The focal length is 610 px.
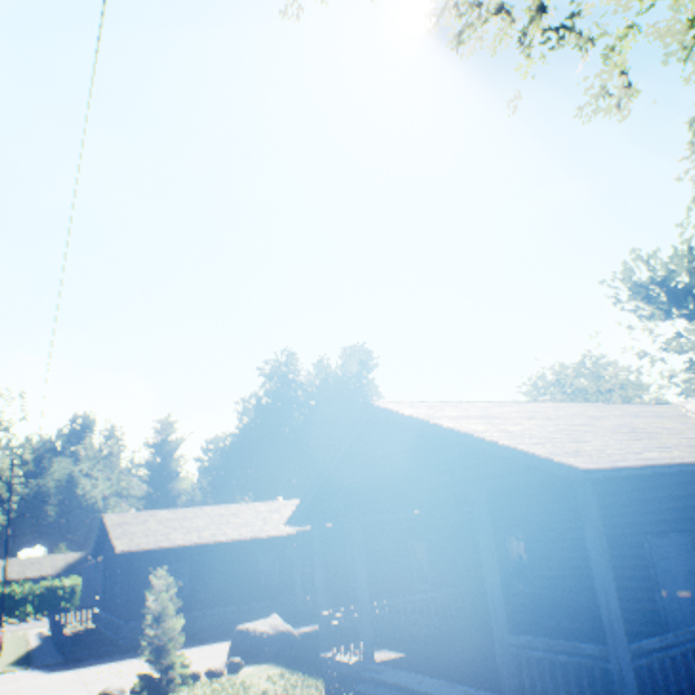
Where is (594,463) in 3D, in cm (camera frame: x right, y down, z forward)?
(355, 166, 858)

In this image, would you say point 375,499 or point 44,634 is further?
point 44,634

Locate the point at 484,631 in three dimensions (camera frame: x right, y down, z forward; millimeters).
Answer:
(3921, 8053, 17231)

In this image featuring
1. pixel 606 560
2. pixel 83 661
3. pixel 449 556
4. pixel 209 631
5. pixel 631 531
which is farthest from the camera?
pixel 209 631

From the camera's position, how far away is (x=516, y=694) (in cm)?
1004

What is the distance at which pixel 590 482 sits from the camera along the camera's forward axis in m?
8.96

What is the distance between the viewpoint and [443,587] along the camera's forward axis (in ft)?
65.7

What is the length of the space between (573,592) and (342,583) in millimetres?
13289

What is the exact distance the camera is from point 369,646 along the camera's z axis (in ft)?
47.4

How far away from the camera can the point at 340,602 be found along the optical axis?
86.9ft

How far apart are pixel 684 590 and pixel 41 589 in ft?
195

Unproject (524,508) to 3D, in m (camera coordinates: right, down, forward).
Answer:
(4.98, 4.53, 16.90)

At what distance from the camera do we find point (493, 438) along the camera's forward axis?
33.0ft

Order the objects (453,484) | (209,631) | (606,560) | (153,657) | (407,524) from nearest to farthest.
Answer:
(606,560), (453,484), (153,657), (407,524), (209,631)

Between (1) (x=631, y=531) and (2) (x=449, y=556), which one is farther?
(2) (x=449, y=556)

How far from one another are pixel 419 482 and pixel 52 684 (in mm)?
18205

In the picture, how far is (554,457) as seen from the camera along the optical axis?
880 centimetres

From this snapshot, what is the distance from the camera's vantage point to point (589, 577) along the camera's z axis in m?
14.8

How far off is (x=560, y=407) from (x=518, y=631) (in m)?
6.43

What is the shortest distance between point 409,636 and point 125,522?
23.0m

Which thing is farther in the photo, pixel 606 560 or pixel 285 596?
pixel 285 596

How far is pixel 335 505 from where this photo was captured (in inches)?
638

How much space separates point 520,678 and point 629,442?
16.7 feet
